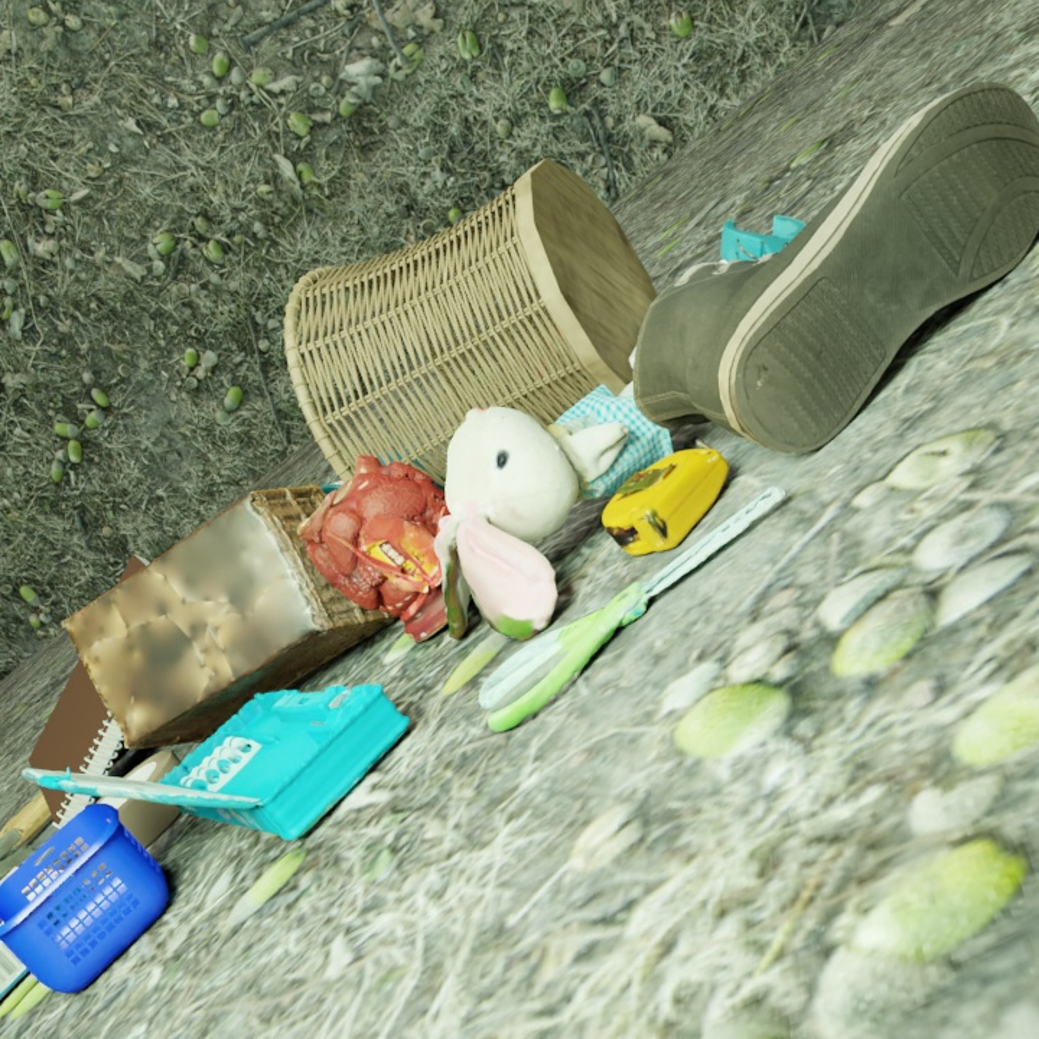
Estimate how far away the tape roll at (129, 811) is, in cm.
92.5
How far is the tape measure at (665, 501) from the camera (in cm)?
68.2
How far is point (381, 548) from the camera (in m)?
0.776
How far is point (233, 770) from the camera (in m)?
0.724
